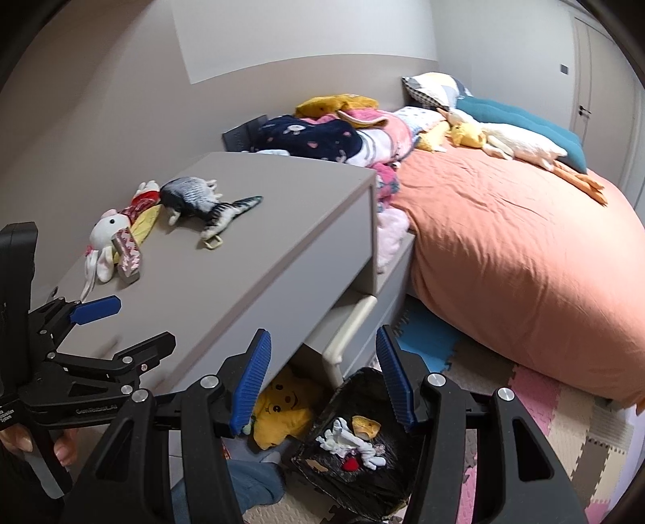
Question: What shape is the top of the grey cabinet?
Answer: Flat and rectangular

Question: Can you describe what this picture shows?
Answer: Black grippers with blue tips are held in a bedroom with a bed under an orange cover, a grey cabinet with soft toys on top, a pile of clothes or fabric, and an open black bin on the floor.

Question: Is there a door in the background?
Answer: Yes, there is a pale door at the back right.

Question: 0.4 meters — is the yellow wrapper at pixel <367, 425> closer than that to the camera? (Y/N)
Answer: N

